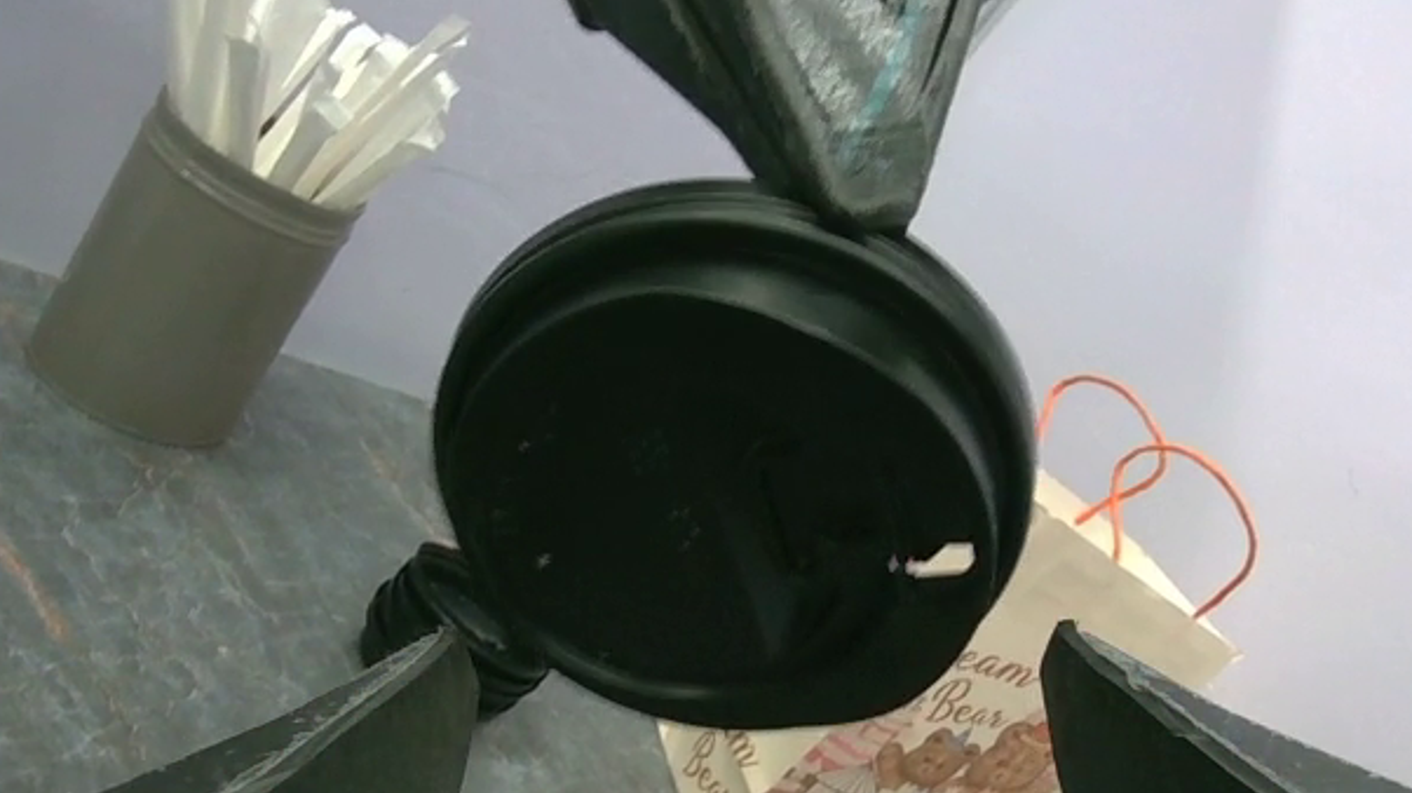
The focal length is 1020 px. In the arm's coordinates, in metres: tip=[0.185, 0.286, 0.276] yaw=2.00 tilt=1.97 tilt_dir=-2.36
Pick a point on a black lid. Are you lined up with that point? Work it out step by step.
Black lid: at (732, 404)
Going straight down, the gripper lands at: (756, 652)
Gap right in the picture ≈ -0.028 m
Gap up in the picture ≈ -0.013 m (as if seen from straight overhead; perspective puts the point's pixel above the landing spot)
Picture right, in the arm's axes = (cos(yaw), sin(yaw)) = (cos(2.00), sin(2.00)) = (-0.416, 0.909)
Picture up, in the arm's axes = (-sin(yaw), cos(yaw)) = (-0.909, -0.416)
Move = gap right · picture right + gap up · picture up = -0.028 · (-0.416, 0.909) + (-0.013) · (-0.909, -0.416) = (0.023, -0.020) m
Target = tip + move = (0.185, 0.286) + (0.023, -0.020) = (0.208, 0.266) m
Length of the move = √(0.023² + (-0.020)²) = 0.030 m
Lined up (within 0.02 m)? 0.030 ≥ 0.02, so no
